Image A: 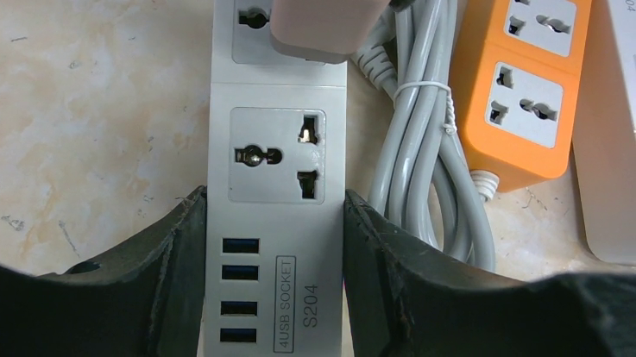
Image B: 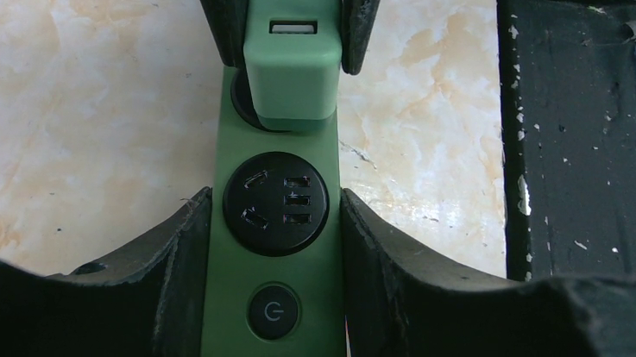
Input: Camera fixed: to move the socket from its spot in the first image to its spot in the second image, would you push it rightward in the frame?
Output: No.
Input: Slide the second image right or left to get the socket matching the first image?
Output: Right.
